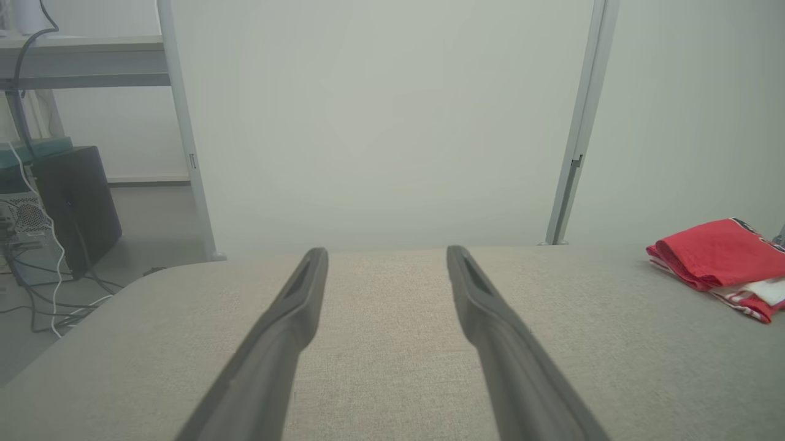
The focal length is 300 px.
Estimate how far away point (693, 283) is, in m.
0.427
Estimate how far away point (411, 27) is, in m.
0.667
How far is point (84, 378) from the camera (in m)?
0.271
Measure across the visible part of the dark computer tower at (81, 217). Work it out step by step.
Real span ≈ 47.3 cm
Edges: (62, 152), (95, 261)
Span in the image = √((95 - 62)² + (261 - 152)²) = 114 px
